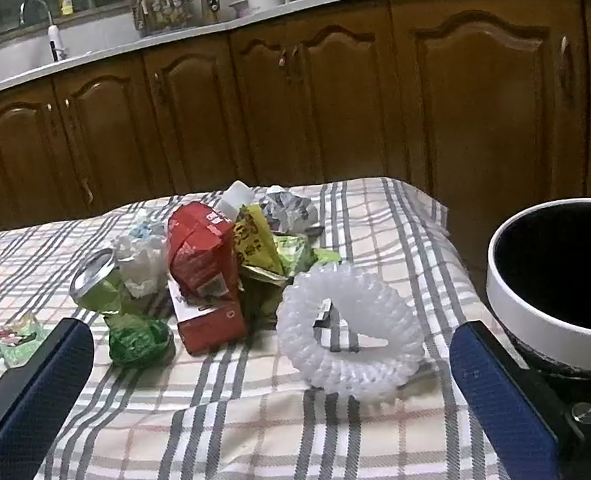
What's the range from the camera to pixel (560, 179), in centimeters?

I'd estimate 64.3 centimeters.

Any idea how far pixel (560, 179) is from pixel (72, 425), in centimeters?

I get 76.0 centimeters.

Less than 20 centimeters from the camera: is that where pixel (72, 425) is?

No

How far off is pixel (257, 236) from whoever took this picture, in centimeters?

35.3 centimeters or so.

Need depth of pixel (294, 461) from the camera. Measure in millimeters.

Maybe 207 millimeters.

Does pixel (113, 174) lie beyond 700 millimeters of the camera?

Yes

